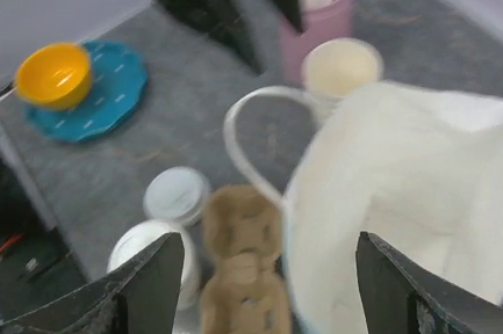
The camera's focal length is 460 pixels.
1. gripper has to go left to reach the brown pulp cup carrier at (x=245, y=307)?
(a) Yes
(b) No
(a)
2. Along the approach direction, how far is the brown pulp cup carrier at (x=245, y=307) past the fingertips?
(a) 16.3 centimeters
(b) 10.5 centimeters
(a)
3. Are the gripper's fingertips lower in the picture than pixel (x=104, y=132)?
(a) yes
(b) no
(a)
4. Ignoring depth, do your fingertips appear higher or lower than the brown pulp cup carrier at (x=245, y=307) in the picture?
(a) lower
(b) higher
(b)
